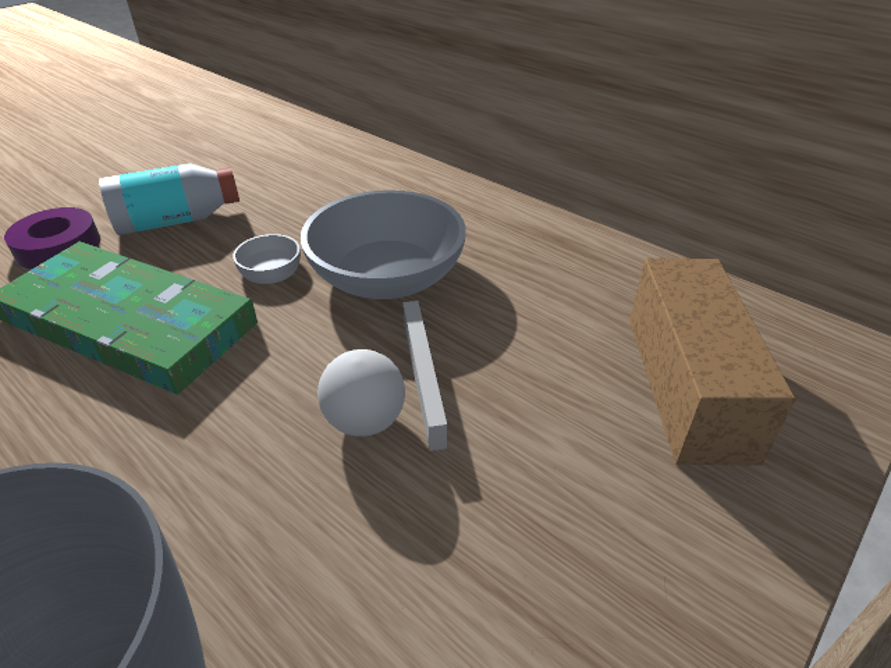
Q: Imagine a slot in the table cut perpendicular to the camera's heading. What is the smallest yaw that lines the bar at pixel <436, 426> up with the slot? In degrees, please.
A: 80
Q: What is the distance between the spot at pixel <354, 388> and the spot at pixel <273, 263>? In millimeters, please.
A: 202
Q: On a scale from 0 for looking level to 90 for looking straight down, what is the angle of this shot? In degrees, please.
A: 41
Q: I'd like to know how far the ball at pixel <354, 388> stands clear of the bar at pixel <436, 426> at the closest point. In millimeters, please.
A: 10
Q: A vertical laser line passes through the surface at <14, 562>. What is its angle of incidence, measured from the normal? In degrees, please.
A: 84
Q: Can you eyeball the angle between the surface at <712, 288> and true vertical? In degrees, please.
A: 90
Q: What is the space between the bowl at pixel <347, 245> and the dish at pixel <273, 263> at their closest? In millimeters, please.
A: 12
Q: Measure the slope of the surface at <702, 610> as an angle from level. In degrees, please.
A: 0
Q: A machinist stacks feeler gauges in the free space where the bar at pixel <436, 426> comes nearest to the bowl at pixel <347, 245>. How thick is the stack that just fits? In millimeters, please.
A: 10
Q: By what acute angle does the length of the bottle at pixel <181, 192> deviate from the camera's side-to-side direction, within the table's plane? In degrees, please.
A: 22
